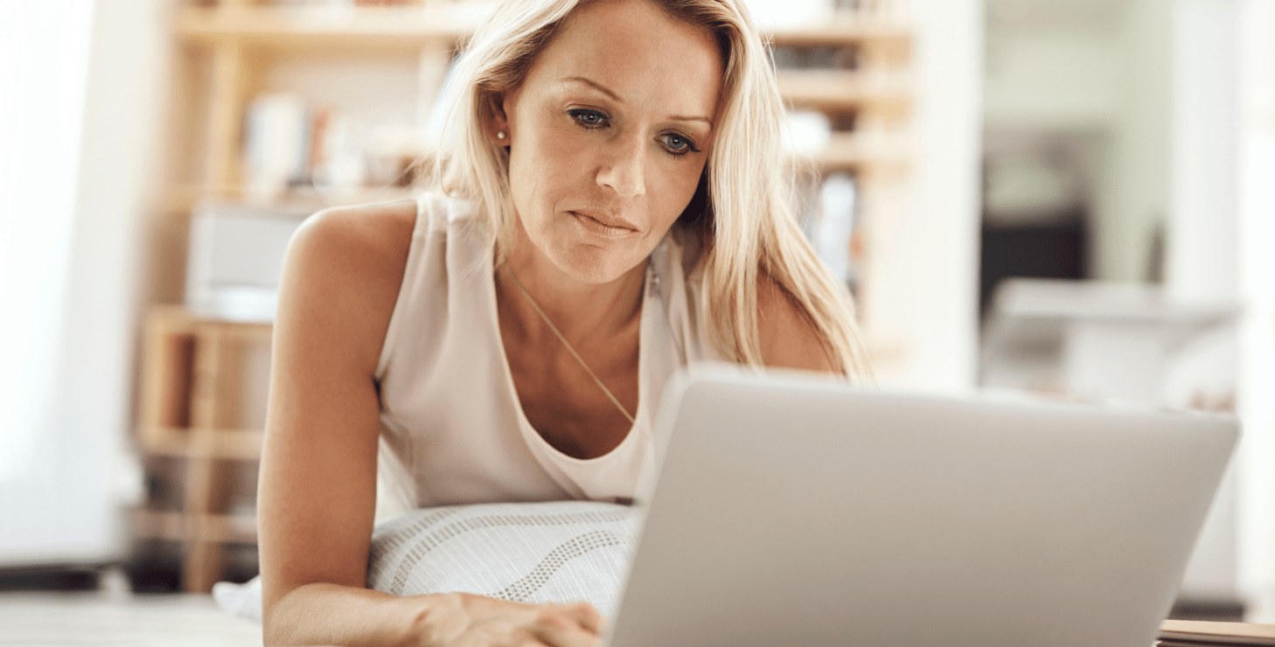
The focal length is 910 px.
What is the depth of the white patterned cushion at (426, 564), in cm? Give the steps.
Opposite edges: (217, 583), (624, 578)
Actual size ≈ 34.8 cm
Size in pixels = √((624 − 217)² + (583 − 578)²) = 407 px
Depth = focal length × actual size / size in pixels = 910 × 34.8 / 407 = 77.8 cm
